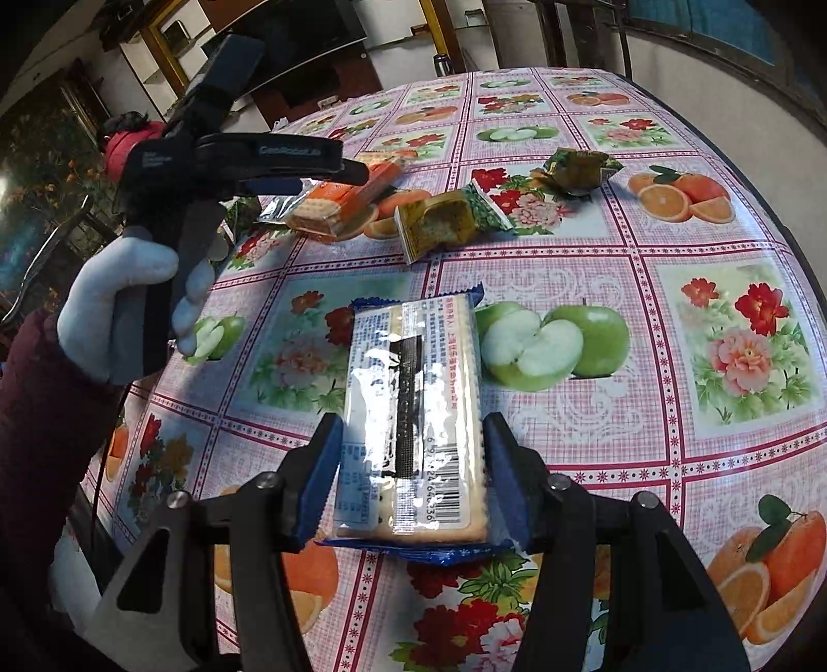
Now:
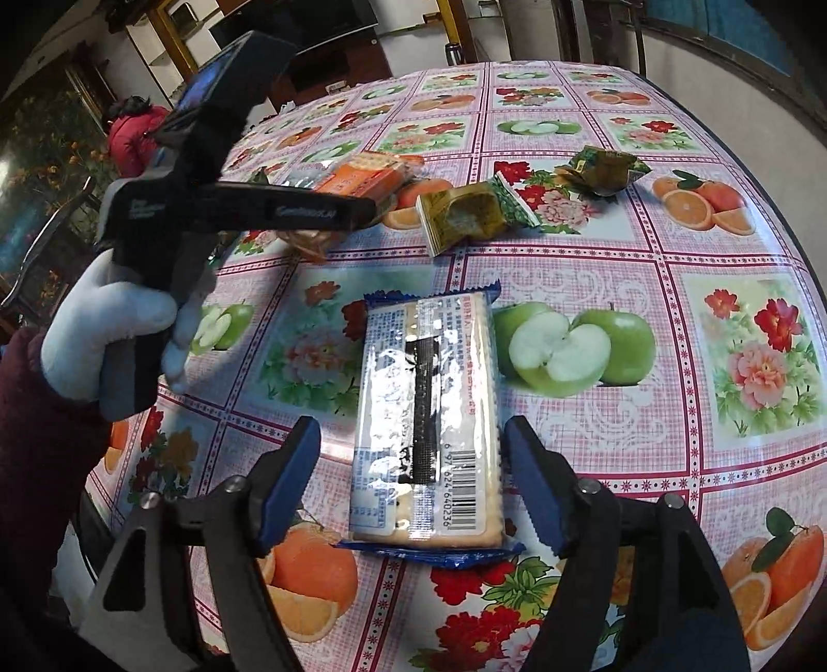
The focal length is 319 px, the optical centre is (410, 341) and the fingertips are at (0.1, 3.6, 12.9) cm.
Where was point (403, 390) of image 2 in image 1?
[387, 388]
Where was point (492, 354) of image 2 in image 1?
[474, 350]
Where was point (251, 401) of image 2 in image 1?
[242, 406]
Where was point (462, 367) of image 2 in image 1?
[444, 363]
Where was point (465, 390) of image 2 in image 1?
[448, 385]
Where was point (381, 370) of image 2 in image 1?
[366, 369]
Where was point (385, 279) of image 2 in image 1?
[365, 287]
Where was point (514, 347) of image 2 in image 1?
[485, 345]
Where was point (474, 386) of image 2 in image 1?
[457, 381]
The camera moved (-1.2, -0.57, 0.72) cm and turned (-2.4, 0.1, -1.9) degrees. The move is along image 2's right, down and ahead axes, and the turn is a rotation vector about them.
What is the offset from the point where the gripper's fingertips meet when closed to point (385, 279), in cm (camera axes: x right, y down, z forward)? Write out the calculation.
Match in image 1: (365, 287)
Lens distortion: small
Corrected for the turn = (365, 287) rotated by (2.4, -0.1, 1.9) degrees = (366, 272)
Shift in x = 366 - 385 = -19 px
Pixels from centre = 366 - 410 = -44 px
Depth = (focal length × move right - pixels from centre × move ahead) / shift = (319 × (-1.2) - (-44) × 0.72) / (-19) = (-382.8 - (-31.68)) / (-19) = -351.12 / (-19) = 18.5 cm
Right of the camera = (x - centre x) × depth / focal length = (385 - 410) × 18.5 / 319 = -1.4 cm
Down from the camera = (y - centre y) × depth / focal length = (279 - 341) × 18.5 / 319 = -3.6 cm
Offset = (right, down, depth) - fingertips = (-1.4, -3.6, 18.5) - (0.1, 3.6, 12.9) = (-1.5, -7.2, 5.6) cm
Would the fingertips close on that exact spot? no
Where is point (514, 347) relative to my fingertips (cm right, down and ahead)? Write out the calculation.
Match in image 1: (485, 345)
Lens distortion: small
Corrected for the turn = (485, 345) rotated by (2.4, -0.1, 1.9) degrees = (484, 334)
Shift in x = 484 - 514 = -30 px
Pixels from centre = 484 - 410 = 74 px
Depth = (focal length × move right - pixels from centre × move ahead) / shift = (319 × (-1.2) - 74 × 0.72) / (-30) = (-382.8 - 53.28) / (-30) = -436.08 / (-30) = 14.5 cm
Right of the camera ≈ 4.9 cm
Down from the camera ≈ 0.3 cm
Offset = (right, down, depth) - fingertips = (4.9, 0.3, 14.5) - (0.1, 3.6, 12.9) = (4.8, -3.3, 1.6) cm
Would the fingertips close on that exact spot? no
